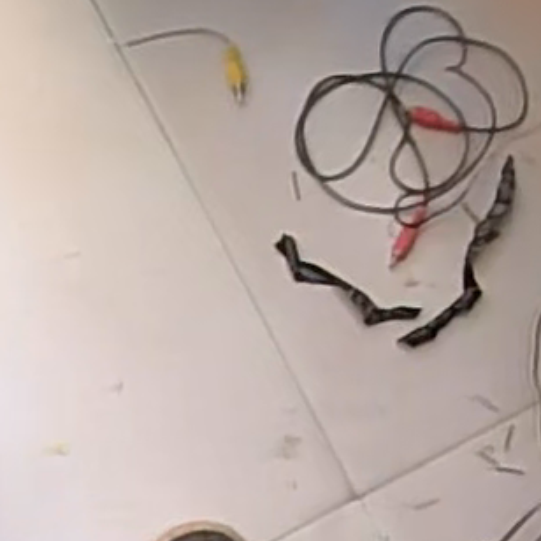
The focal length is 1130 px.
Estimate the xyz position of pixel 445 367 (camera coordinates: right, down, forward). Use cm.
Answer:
(11.7, 6.5, 74.9)

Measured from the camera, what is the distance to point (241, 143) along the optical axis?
800 mm

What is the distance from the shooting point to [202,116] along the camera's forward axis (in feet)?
2.632

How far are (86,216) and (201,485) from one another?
20.1 cm

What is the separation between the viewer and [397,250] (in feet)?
2.535

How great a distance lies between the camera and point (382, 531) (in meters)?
0.728

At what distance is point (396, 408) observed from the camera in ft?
2.444

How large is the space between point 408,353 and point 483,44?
23.2cm

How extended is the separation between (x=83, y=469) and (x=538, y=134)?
392 mm

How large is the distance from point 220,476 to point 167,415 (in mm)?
55

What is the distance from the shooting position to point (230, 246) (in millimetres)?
777

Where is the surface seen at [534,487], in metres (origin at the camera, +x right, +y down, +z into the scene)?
(0.168, 0.138, 0.708)

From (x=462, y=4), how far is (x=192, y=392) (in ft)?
1.139

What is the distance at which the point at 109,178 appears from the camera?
2.594ft

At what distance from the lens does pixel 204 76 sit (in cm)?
80.7

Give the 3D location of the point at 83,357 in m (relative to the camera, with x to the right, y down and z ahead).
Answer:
(-0.127, 0.059, 0.764)

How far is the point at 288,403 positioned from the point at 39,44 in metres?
0.308

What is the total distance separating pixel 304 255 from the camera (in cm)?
77.5
